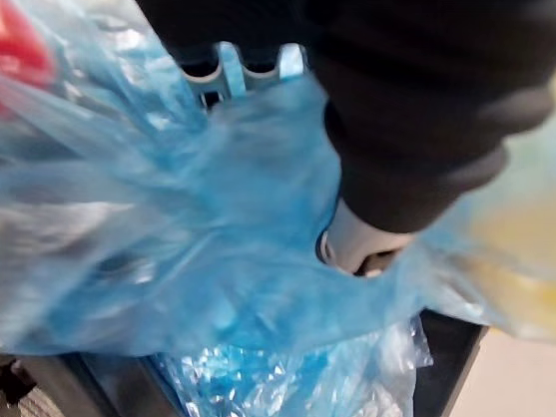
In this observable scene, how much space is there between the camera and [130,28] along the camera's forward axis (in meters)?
0.161

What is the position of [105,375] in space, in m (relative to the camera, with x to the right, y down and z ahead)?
(-0.074, 0.072, 0.135)

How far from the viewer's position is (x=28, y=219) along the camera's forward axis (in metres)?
0.158

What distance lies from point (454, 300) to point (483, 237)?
0.042 m

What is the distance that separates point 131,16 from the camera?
0.527 feet

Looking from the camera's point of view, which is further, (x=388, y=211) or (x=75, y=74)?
(x=75, y=74)

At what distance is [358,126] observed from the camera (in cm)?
6.2

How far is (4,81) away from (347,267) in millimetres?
172

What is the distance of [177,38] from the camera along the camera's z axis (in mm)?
79

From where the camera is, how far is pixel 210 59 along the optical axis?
114mm

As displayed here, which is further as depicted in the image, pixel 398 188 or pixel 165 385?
pixel 165 385

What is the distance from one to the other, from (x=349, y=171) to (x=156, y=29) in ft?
0.187

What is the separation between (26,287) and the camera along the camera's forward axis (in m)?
0.139

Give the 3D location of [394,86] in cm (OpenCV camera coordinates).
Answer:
(2.0, -2.1, 5.1)

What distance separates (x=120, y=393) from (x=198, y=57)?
142 millimetres

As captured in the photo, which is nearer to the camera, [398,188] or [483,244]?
[398,188]

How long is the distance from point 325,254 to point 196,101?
0.319 ft

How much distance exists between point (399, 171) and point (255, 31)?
43 millimetres

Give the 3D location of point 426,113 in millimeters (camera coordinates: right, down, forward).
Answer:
(26, -17, 52)

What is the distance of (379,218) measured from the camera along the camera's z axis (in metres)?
0.085

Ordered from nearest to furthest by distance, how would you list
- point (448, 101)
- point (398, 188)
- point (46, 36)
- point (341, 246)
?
point (448, 101), point (398, 188), point (341, 246), point (46, 36)

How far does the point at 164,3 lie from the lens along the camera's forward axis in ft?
0.218

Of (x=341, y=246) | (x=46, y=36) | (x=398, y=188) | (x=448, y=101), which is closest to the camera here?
(x=448, y=101)
